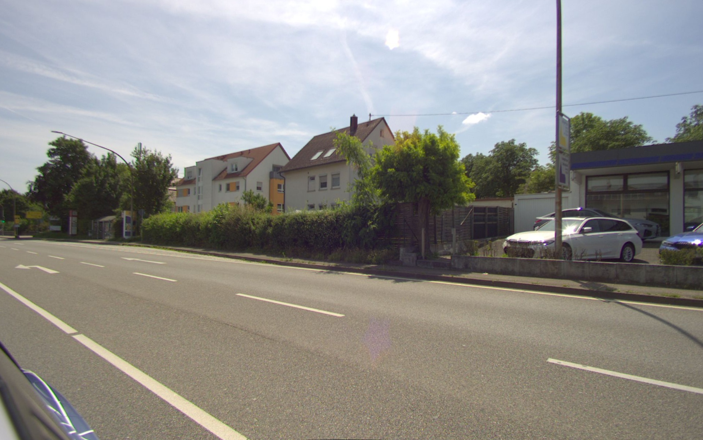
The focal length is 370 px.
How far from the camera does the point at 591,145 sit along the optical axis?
3615cm

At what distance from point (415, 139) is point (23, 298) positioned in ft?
35.8

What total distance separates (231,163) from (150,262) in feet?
130

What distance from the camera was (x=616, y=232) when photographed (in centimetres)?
1124

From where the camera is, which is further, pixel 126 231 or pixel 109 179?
pixel 109 179

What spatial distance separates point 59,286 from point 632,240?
53.9 feet

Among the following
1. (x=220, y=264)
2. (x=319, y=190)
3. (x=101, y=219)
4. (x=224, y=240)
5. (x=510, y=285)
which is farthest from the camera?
(x=101, y=219)

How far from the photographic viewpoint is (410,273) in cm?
982

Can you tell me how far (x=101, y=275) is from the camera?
1148 centimetres

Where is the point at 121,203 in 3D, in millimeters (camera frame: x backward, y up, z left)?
(-39096, 1572, 24080)

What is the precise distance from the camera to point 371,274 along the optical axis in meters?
10.6

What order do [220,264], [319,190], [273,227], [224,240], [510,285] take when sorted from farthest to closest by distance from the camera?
[319,190]
[224,240]
[273,227]
[220,264]
[510,285]

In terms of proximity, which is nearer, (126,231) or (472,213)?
(472,213)

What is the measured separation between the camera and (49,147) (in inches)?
2069

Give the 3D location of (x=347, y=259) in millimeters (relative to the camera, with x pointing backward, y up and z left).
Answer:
(-12921, -1407, -54)

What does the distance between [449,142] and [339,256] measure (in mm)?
5364

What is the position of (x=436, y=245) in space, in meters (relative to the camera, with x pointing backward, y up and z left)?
(-13.50, -0.95, -3.34)

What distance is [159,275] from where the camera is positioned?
36.5ft

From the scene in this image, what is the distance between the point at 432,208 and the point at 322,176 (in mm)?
24139

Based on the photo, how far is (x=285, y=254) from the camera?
16.1 meters

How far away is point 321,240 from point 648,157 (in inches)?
541

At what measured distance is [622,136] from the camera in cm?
3590

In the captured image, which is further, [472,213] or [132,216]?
[132,216]
